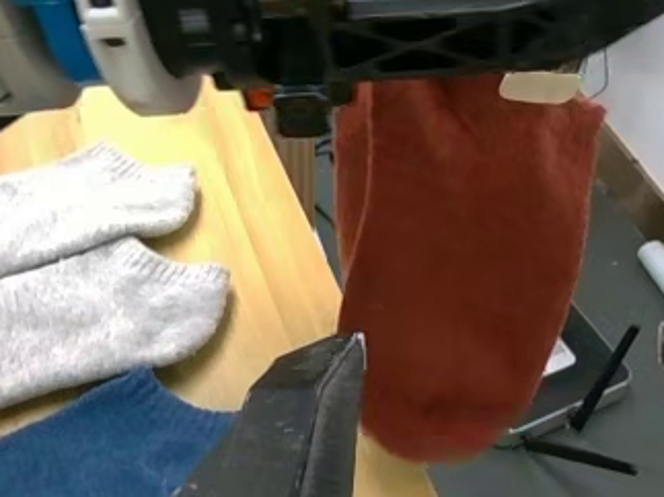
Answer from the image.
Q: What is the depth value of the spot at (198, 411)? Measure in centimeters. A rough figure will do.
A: 36
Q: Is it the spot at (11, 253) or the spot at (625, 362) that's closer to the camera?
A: spot at (11, 253)
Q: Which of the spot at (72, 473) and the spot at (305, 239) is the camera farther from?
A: spot at (305, 239)
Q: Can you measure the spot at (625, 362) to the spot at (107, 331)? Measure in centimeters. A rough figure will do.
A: 94
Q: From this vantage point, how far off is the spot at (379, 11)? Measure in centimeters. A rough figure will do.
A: 16
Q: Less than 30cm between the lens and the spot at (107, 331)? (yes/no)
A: no
